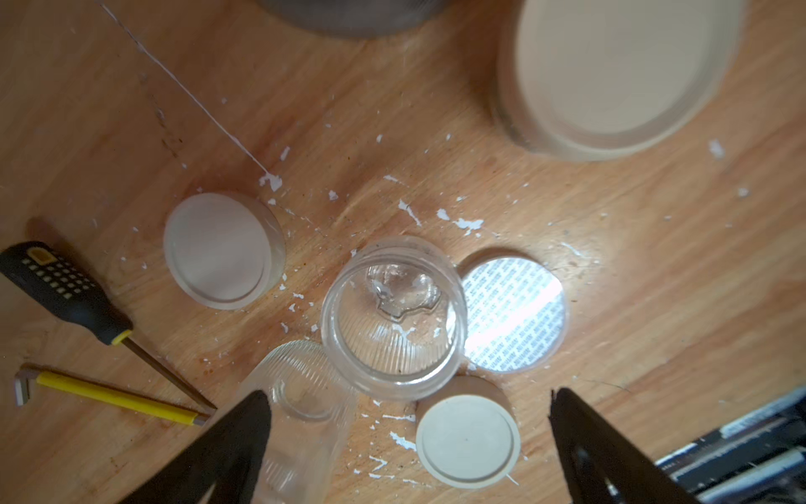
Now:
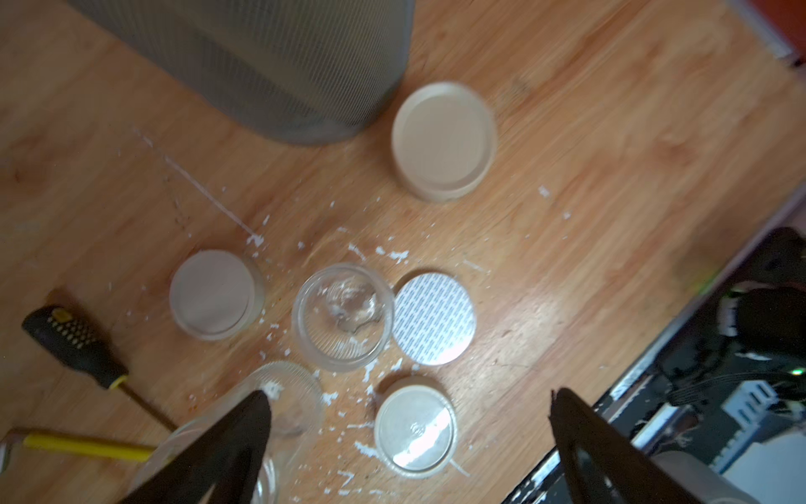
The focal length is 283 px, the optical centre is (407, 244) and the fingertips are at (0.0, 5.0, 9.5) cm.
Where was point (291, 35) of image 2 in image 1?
out of view
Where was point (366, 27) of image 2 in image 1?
out of view
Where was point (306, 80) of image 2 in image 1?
out of view
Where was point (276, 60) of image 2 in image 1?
out of view
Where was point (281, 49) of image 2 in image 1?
out of view
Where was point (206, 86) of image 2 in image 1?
out of view
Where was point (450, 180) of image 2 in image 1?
[606, 130]
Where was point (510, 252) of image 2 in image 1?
[636, 237]
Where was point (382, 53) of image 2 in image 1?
out of view
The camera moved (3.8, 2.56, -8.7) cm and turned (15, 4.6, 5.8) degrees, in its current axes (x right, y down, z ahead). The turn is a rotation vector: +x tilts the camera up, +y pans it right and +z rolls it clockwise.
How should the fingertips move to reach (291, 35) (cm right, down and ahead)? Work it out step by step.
Match in image 1: out of view, so can't triangulate
Depth by eye ≈ 15.4 cm
Right of the camera ≈ -6.4 cm
Down from the camera ≈ -10.6 cm
Offset = (right, down, depth) - fingertips = (-6.4, -10.6, 15.4) - (0.0, 5.0, 9.5) = (-6.4, -15.6, 5.9) cm
Would the fingertips close on that exact spot? no
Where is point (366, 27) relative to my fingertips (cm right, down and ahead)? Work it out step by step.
Match in image 1: out of view, so can't triangulate
Depth by eye ≈ 17.5 cm
Right of the camera ≈ -2.6 cm
Down from the camera ≈ -12.6 cm
Offset = (right, down, depth) - fingertips = (-2.6, -12.6, 17.5) - (0.0, 5.0, 9.5) = (-2.6, -17.6, 8.0) cm
Would the fingertips close on that exact spot? no
